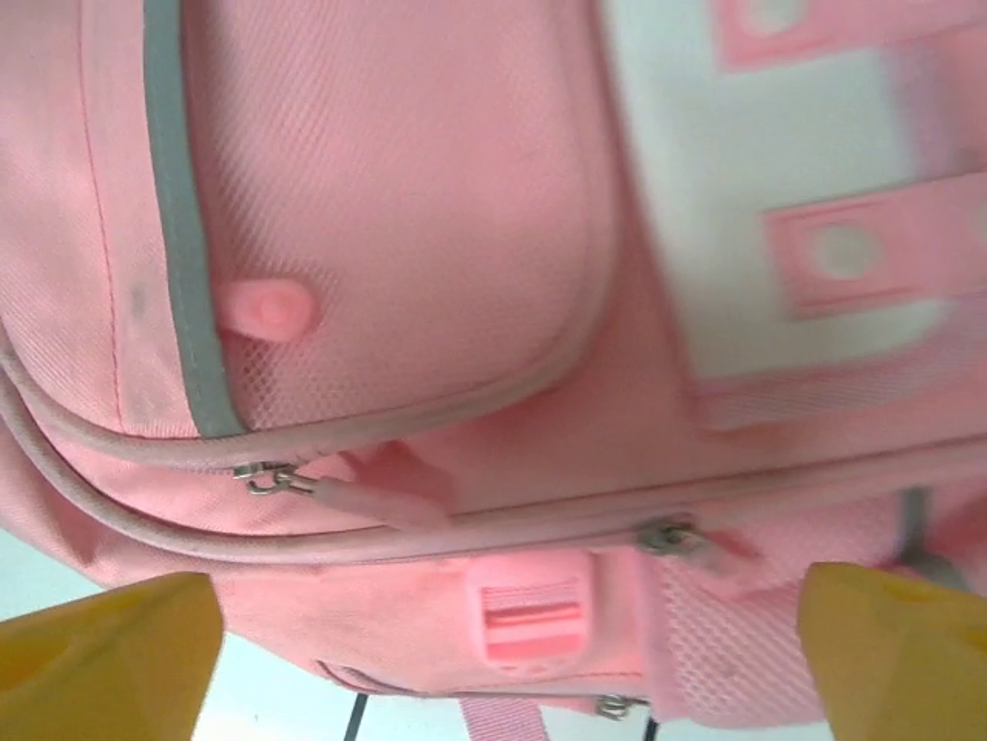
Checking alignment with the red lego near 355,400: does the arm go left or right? Red lego not found.
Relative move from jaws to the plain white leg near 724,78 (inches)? Not in this picture.
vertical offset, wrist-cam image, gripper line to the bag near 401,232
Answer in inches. up: 1.7
